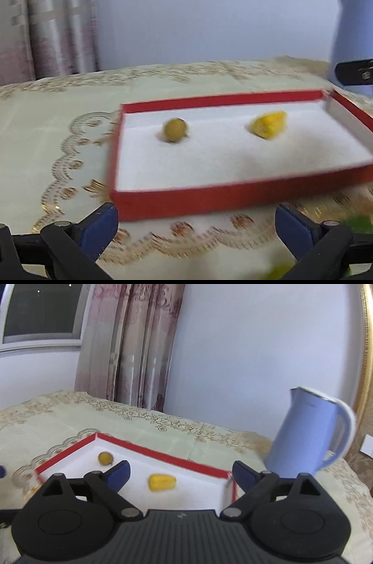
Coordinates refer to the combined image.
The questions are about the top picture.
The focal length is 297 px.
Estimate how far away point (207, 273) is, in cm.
20.3
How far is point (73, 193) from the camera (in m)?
0.28
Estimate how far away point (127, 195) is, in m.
0.23
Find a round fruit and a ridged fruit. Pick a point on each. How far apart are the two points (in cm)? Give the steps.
Round fruit: at (175, 129), depth ≈ 34.8 cm
Ridged fruit: at (268, 124), depth ≈ 35.5 cm
Offset across the image ≈ 11.2 cm
Depth offset = 35.5 - 34.8 = 0.7 cm
Total distance = √(offset across the image² + depth offset²) = √(11.2² + 0.7²) = 11.2 cm
